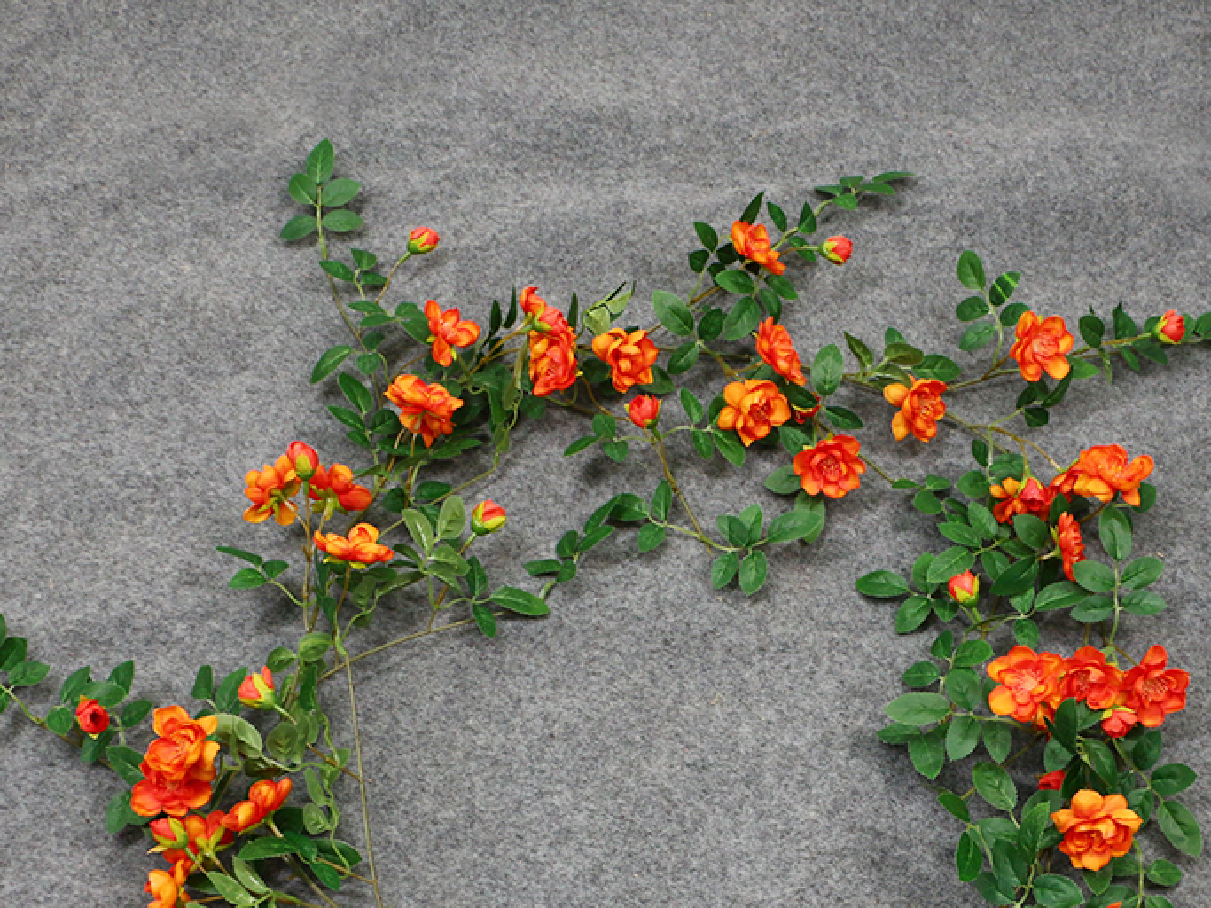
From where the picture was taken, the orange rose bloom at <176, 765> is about 1.3 metres away.
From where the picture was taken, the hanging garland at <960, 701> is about 1.4 metres away.
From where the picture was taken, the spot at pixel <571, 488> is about 1.5 metres away.
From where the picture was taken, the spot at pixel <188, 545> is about 1.5 metres away.
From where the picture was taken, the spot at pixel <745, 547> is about 1.5 metres away.
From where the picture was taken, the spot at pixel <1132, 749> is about 1.4 metres away.
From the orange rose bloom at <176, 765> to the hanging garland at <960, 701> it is 0.5 metres.
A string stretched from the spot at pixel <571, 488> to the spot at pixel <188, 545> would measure 0.3 metres.
